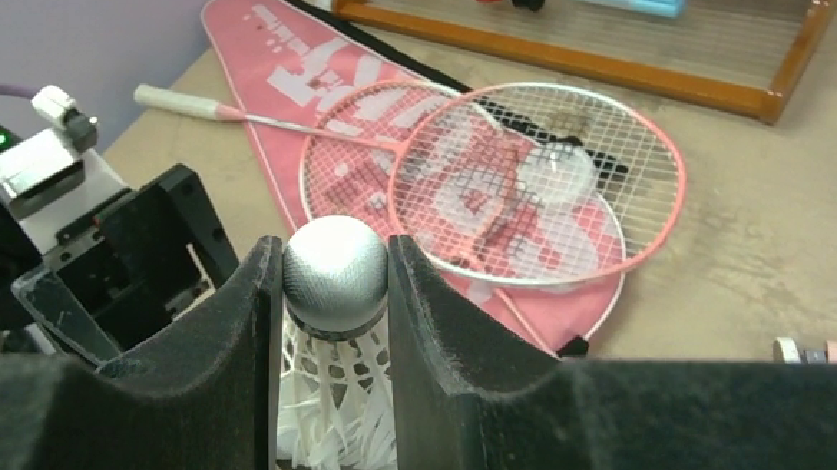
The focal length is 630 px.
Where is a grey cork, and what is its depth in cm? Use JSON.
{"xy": [334, 270], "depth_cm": 13.8}
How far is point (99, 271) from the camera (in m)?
0.361
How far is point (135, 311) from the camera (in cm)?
37.3
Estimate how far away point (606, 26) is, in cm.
62.2
